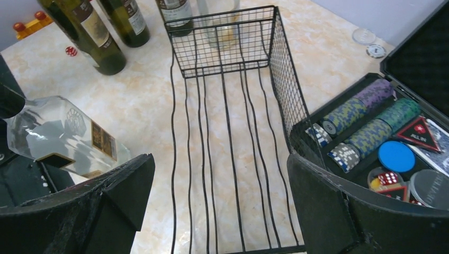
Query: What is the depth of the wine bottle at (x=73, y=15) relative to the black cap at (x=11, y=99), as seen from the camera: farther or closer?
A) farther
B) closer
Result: A) farther
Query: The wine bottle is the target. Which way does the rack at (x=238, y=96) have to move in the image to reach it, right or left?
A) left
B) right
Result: A) left
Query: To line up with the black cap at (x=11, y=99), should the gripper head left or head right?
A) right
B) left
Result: B) left
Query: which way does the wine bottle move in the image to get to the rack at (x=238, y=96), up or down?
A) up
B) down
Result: B) down
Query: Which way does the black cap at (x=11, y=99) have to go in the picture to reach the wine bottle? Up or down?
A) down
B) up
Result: B) up
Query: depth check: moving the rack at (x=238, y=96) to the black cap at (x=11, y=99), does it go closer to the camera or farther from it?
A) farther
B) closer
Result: B) closer
